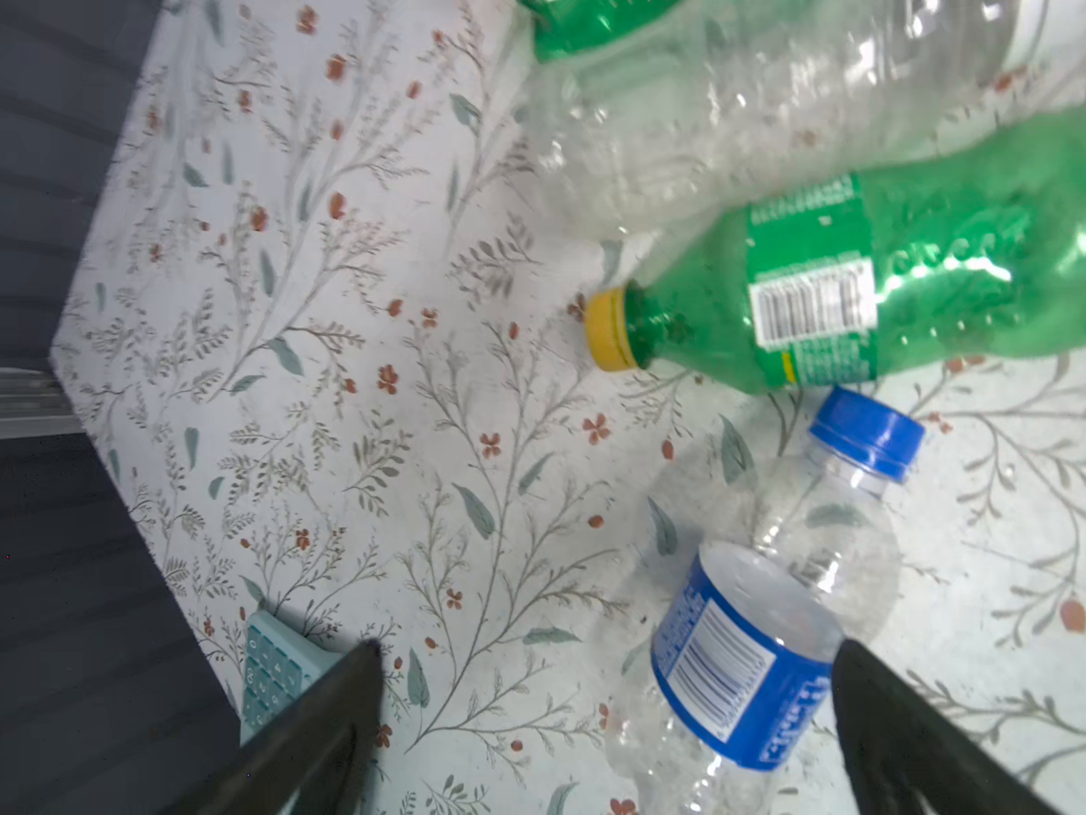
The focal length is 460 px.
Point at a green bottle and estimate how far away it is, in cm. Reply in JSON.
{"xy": [986, 250], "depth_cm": 11.4}
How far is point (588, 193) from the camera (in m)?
0.163
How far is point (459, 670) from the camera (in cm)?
26.0
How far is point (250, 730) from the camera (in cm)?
31.1
